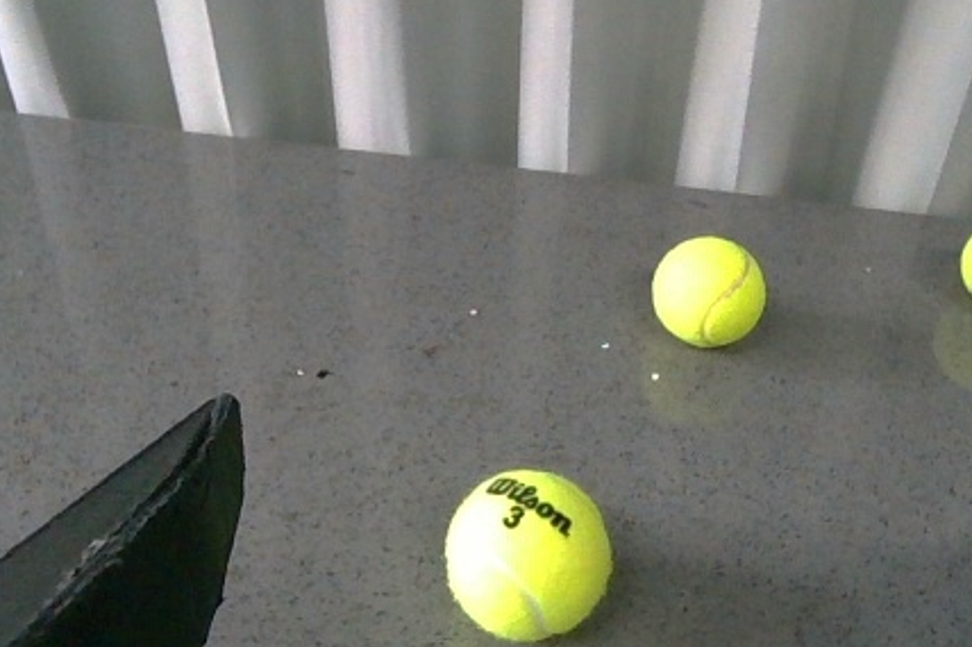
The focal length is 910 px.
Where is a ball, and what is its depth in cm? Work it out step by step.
Location: (528, 548)
Edges: (529, 471), (529, 641)
Span in pixels = 641 − 471 = 170 px
Physical span ≈ 6.7 cm
Depth = focal length × physical span ÷ span in pixels = 910 × 6.7 ÷ 170 = 35.9 cm
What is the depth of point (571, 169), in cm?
75.4
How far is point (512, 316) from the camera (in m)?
0.58
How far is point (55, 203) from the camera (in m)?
0.68
